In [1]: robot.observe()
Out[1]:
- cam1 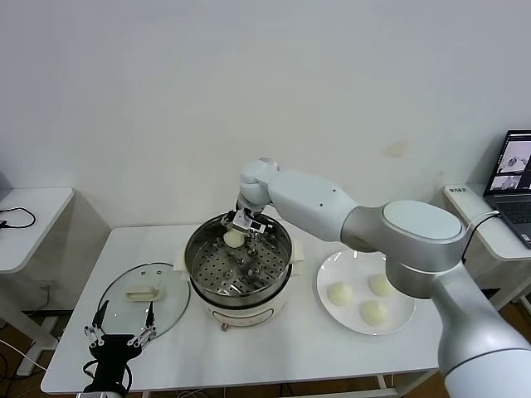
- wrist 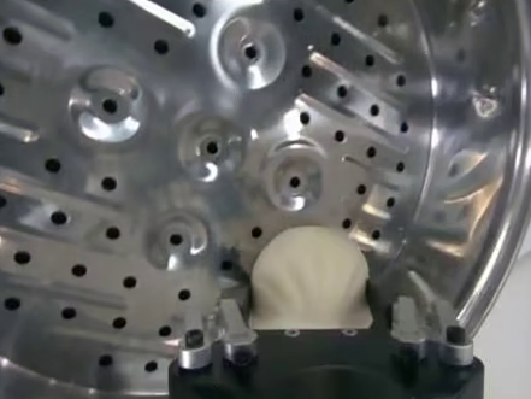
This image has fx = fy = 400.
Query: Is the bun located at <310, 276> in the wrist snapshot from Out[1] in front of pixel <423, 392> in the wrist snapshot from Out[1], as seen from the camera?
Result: no
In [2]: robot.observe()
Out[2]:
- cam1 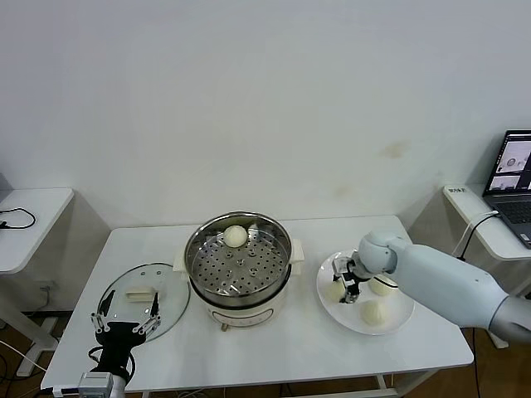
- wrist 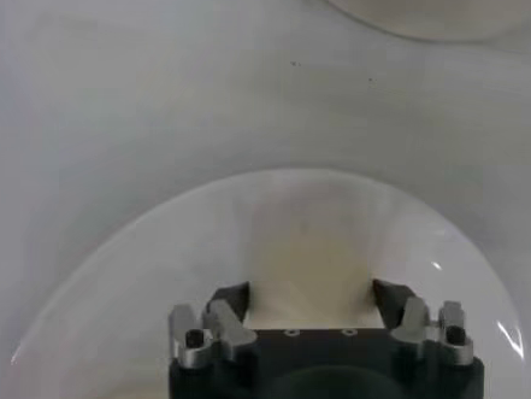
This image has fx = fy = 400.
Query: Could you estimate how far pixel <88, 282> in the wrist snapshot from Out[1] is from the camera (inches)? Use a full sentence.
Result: By my estimate, pixel <88, 282> in the wrist snapshot from Out[1] is 8.0 in from the camera.
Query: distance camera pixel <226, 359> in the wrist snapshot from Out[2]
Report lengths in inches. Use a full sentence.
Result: The camera sees pixel <226, 359> in the wrist snapshot from Out[2] at a depth of 6.0 in.
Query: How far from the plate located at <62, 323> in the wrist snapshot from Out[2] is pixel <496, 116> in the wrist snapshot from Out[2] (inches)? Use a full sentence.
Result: A string stretched from pixel <496, 116> in the wrist snapshot from Out[2] to the plate located at <62, 323> in the wrist snapshot from Out[2] would measure 11.7 in.
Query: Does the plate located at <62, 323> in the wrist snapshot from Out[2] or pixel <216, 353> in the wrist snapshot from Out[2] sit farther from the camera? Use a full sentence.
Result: Between the plate located at <62, 323> in the wrist snapshot from Out[2] and pixel <216, 353> in the wrist snapshot from Out[2], the object deeper in the scene is the plate located at <62, 323> in the wrist snapshot from Out[2].
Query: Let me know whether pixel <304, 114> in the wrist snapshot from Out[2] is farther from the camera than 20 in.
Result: no
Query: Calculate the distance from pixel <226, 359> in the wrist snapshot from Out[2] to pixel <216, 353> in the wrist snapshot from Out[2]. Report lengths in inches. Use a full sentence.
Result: The vector from pixel <226, 359> in the wrist snapshot from Out[2] to pixel <216, 353> in the wrist snapshot from Out[2] has a length of 0.2 in.
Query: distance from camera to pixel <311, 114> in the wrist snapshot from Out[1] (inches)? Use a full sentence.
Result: Pixel <311, 114> in the wrist snapshot from Out[1] lies at roughly 8.7 in from the camera.
